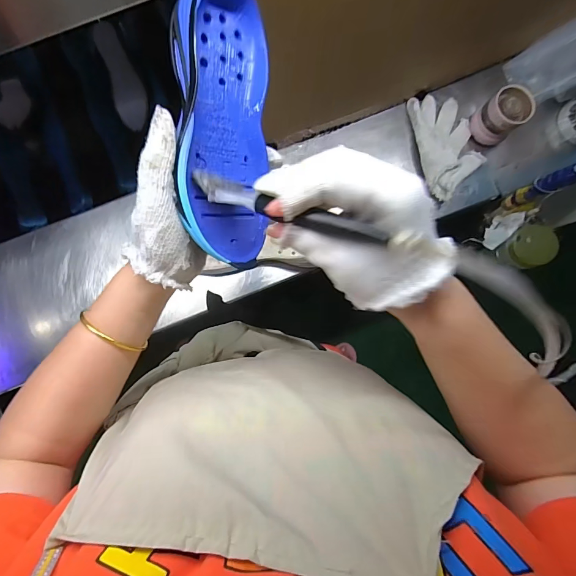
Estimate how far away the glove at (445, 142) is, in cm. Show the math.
Endpoints: (408, 100), (451, 197)
Real size ~ 18.3 cm
Size in the image = sqrt((451 - 408)**2 + (197 - 100)**2) = 106 px
Focal length ~ 370 px
Distance from the camera = focal length * real size / size in the image = 370 * 18.3 / 106 = 63.9 cm
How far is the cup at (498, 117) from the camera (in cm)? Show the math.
Endpoints: (470, 140), (531, 93)
Real size ~ 12.8 cm
Size in the image = sqrt((531 - 470)**2 + (140 - 93)**2) = 77 px
Distance from the camera = focal length * real size / size in the image = 370 * 12.8 / 77 = 61.5 cm
